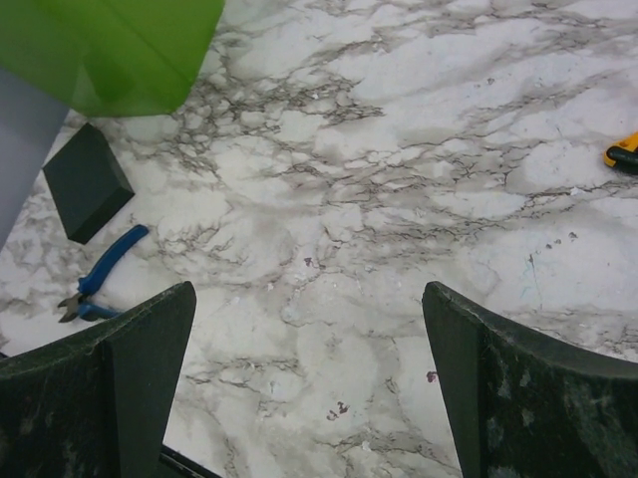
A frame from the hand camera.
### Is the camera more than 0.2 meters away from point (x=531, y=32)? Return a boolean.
true

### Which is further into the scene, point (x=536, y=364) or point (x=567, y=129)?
point (x=567, y=129)

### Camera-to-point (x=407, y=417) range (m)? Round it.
0.30

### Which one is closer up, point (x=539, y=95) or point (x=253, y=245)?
point (x=539, y=95)

